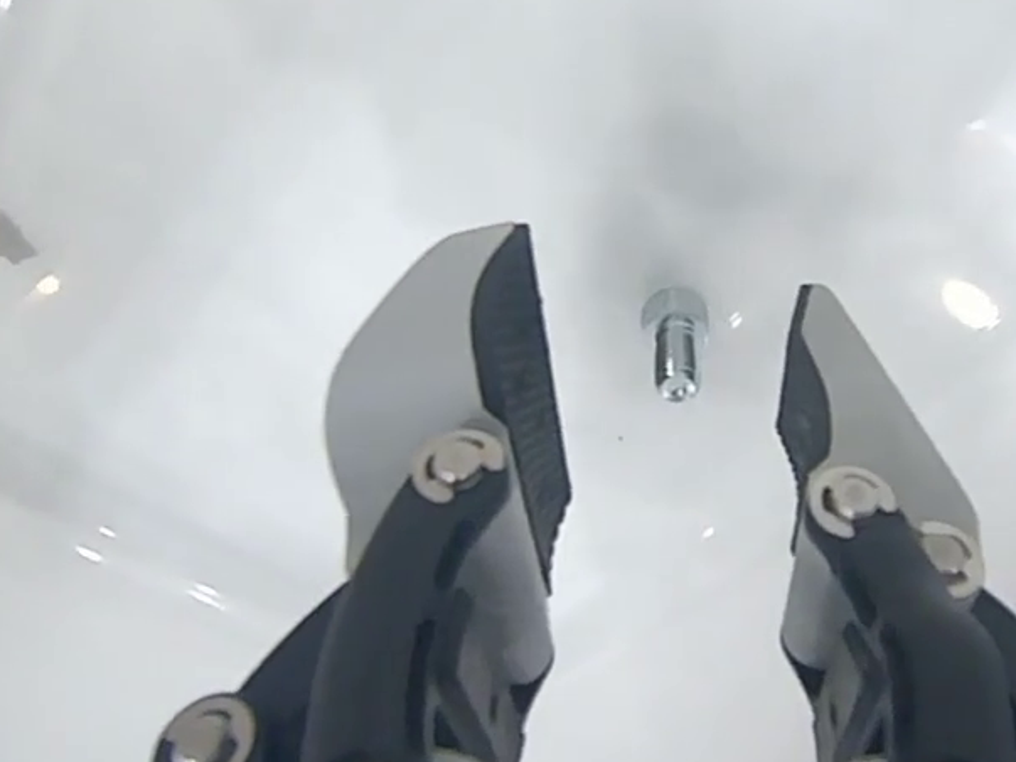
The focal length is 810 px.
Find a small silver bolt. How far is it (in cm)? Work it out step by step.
Pixel: (674, 349)
Edge pixels: (674, 287), (674, 402)
Size in the image = 402 - 287 = 115 px
Physical size: about 2.2 cm
Depth = focal length * physical size / size in the image = 810 * 2.2 / 115 = 15.5 cm
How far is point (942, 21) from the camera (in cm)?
12.7
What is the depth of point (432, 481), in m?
0.091
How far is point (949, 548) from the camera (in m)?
0.089
